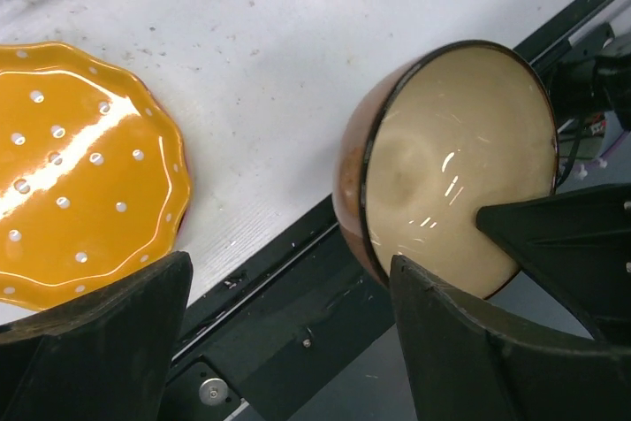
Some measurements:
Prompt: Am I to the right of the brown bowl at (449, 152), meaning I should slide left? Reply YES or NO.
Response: NO

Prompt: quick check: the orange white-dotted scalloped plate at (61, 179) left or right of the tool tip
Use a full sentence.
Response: The lateral correction needed for the orange white-dotted scalloped plate at (61, 179) is to the left.

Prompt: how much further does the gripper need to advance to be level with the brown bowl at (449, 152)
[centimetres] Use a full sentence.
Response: Ignoring sideways offset, the brown bowl at (449, 152) is ahead of the fingertips along the tool axis by 9.6 cm.

